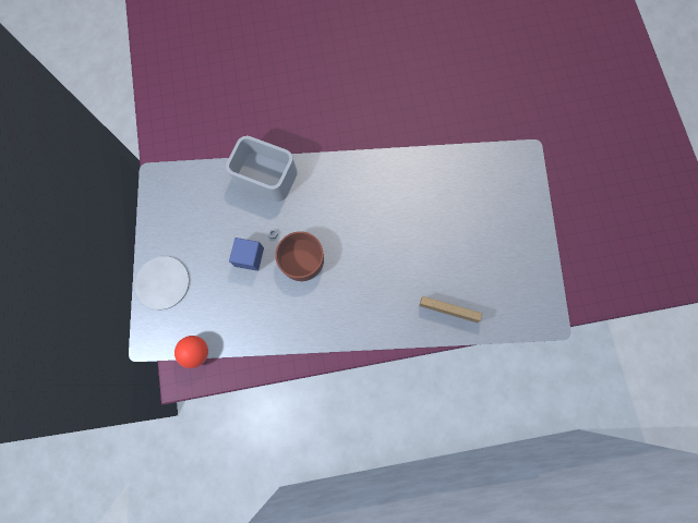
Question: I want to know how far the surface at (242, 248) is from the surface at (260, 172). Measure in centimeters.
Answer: 14.7 centimeters

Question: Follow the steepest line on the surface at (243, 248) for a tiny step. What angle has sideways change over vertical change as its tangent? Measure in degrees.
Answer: 90 degrees

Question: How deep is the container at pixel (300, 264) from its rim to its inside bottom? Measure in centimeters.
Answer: 3.1 centimeters

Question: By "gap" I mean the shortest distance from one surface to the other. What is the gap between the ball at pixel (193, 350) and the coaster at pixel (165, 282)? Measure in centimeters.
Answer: 6.3 centimeters

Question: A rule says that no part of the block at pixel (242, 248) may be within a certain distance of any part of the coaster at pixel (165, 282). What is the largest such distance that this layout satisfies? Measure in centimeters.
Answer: 7.6 centimeters

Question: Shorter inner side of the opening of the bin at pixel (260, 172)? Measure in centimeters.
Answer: 6.0 centimeters

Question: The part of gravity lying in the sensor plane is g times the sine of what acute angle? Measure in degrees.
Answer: 14 degrees

